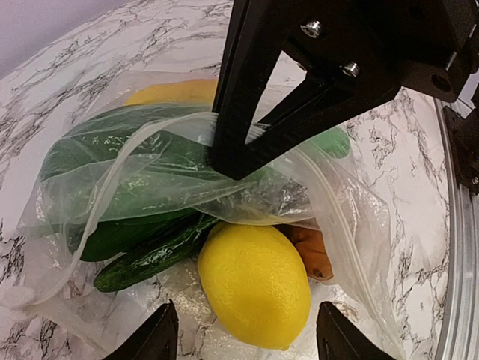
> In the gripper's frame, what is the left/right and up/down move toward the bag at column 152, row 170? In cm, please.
left by 3.9cm, up by 5.0cm
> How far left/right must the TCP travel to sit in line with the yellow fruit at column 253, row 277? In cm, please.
right by 0.4cm
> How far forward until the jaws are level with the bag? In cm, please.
3.2cm
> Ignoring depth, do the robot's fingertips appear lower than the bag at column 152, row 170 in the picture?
yes
